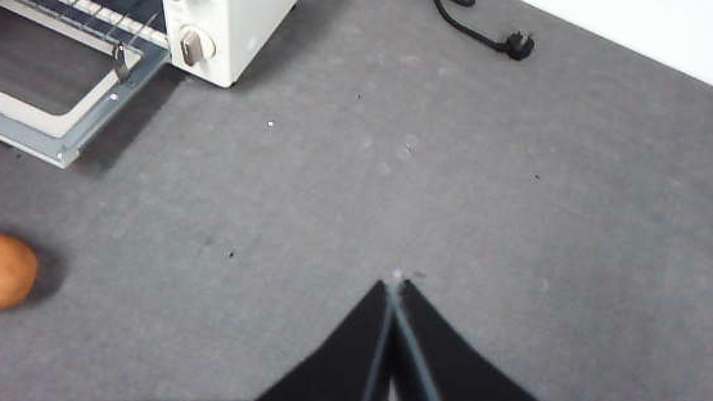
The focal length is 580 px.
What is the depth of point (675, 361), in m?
0.580
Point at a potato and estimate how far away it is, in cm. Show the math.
Position in the image: (7, 261)
Edges: (5, 235), (5, 306)
Size in the image = 306 - 235 = 71 px
True size: about 5.4 cm
Distance from the camera = focal length * true size / size in the image = 580 * 5.4 / 71 = 44.1 cm
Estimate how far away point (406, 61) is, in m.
0.712
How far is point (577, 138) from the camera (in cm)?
71.1
